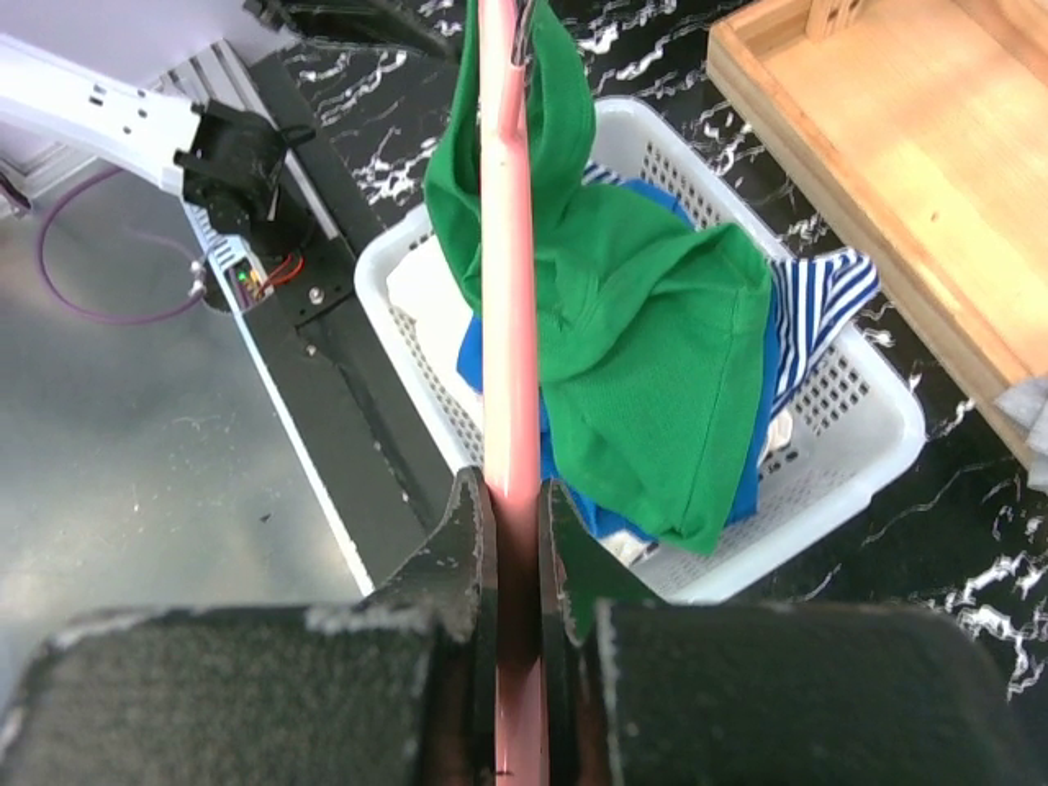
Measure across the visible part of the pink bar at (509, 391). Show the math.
True span ≈ 1.1 cm
Opposite edges: (485, 392), (537, 391)
Apparent span = √((537 − 485)² + (392 − 391)²) = 52 px
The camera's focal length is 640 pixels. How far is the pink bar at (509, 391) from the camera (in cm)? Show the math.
Distance = focal length × true span / apparent span = 640 × 1.1 / 52 = 13.5 cm
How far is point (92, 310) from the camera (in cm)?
66.3
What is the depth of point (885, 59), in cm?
57.7
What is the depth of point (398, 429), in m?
0.554
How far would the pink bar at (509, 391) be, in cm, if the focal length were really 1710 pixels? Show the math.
Distance = focal length × true span / apparent span = 1710 × 1.1 / 52 = 36.2 cm
